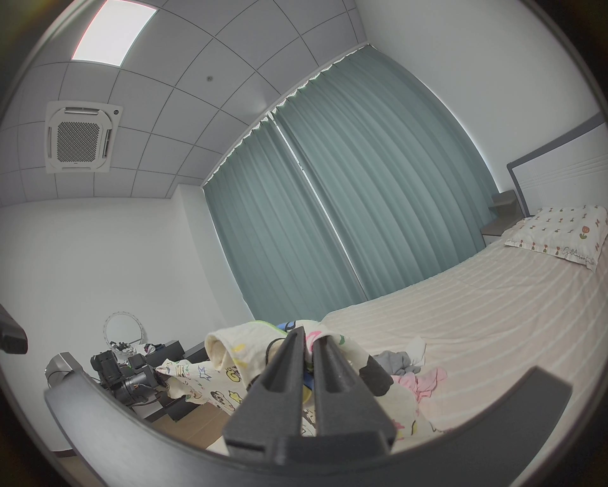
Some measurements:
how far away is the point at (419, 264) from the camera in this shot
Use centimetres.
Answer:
129.0 centimetres
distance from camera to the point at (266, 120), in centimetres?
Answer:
185.1 centimetres
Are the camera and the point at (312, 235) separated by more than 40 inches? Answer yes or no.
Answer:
yes
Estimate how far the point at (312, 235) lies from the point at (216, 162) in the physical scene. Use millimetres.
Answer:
1968 millimetres
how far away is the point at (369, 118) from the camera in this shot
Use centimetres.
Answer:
131.9 centimetres
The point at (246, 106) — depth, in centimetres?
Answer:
159.5 centimetres
